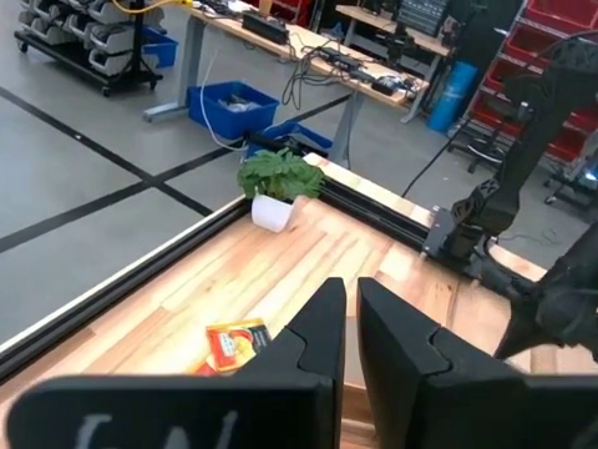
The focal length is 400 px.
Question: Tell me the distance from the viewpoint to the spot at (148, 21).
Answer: approx. 2.834m

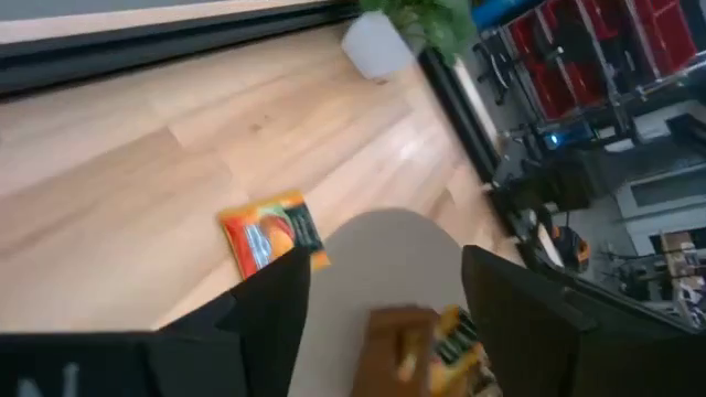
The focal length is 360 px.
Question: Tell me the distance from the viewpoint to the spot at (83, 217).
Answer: approx. 0.186m

